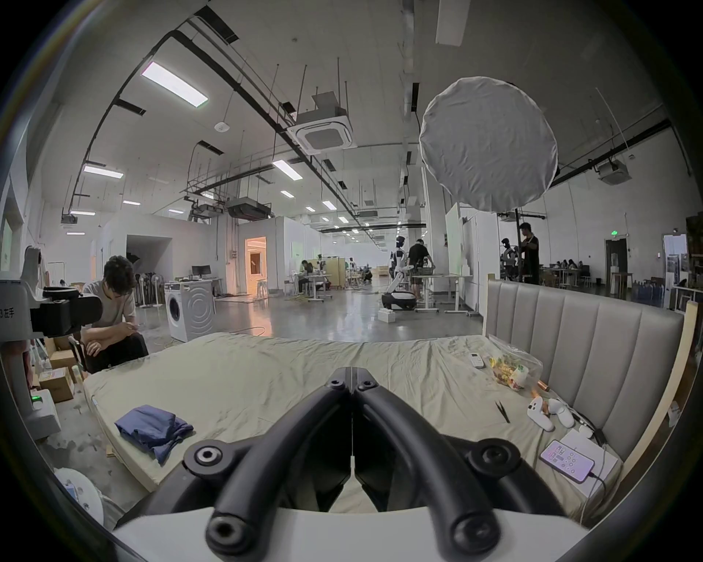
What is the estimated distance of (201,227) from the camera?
6541 mm

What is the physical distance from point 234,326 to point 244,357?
2.880m

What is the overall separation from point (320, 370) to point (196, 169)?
29.986 ft

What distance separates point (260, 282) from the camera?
267.41 inches

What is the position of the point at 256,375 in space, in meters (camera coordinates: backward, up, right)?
(-0.795, -0.415, -0.422)

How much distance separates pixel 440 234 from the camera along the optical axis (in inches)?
222.57

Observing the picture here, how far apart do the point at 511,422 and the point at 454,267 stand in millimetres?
4147

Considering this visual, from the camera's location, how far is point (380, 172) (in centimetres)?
765.7

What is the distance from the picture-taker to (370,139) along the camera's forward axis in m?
5.851

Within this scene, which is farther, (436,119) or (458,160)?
(458,160)

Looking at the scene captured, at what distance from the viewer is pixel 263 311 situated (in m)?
4.714

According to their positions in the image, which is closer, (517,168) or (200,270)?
(517,168)

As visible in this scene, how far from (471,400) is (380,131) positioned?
23.263ft

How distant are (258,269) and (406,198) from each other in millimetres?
6409

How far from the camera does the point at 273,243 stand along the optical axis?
24.296 ft

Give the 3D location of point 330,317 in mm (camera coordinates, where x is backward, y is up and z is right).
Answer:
(-4028, -710, -413)

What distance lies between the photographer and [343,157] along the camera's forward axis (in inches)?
272.84

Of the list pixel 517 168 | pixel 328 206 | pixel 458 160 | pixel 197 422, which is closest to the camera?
pixel 197 422

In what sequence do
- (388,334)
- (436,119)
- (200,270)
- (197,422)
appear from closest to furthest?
(197,422)
(436,119)
(388,334)
(200,270)

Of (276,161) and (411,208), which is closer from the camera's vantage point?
(276,161)

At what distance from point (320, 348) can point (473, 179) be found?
4.502ft

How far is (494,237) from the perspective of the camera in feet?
7.773

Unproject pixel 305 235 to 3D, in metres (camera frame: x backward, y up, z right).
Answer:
(-8.170, 1.845, -1.892)
